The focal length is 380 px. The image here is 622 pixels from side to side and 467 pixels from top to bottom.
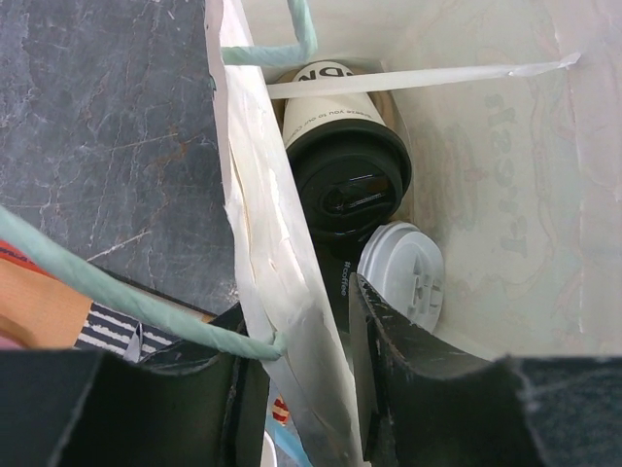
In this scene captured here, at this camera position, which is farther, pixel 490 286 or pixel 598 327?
pixel 490 286

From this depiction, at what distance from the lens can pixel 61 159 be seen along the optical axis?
325mm

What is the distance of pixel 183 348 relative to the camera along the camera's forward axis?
0.079 m

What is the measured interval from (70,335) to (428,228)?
31.6 centimetres

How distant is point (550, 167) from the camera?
0.533ft

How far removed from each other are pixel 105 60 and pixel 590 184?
364 millimetres

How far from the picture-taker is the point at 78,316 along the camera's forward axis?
0.329 metres

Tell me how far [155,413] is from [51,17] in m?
0.398

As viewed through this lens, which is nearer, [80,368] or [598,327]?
[80,368]

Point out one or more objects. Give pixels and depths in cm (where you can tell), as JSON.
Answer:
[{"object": "white sip lid", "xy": [408, 277], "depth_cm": 24.3}, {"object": "white paper-wrapped straw", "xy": [428, 77]}, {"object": "black lid", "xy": [345, 179], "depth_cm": 22.4}]

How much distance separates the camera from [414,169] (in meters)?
0.291

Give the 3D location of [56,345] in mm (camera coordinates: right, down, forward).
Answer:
(-226, 97, 328)

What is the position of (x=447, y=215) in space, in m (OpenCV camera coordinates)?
(0.088, -0.013, 0.255)

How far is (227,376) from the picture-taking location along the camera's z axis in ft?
0.214

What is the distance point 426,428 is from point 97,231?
34.9cm

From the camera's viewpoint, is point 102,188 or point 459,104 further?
point 102,188

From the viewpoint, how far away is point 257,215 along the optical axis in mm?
106

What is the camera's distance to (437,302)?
0.263 metres
